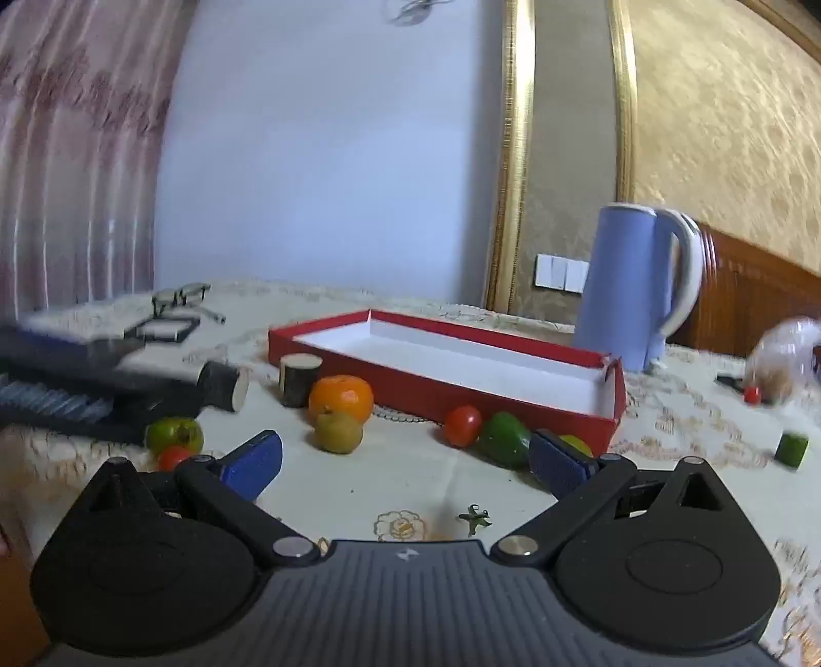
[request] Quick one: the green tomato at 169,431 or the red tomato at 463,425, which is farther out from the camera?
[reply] red tomato
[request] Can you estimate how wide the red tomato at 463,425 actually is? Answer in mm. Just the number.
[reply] 24
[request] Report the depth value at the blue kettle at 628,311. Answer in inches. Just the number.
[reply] 17.9
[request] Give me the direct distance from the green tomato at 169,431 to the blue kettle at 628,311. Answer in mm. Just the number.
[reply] 520
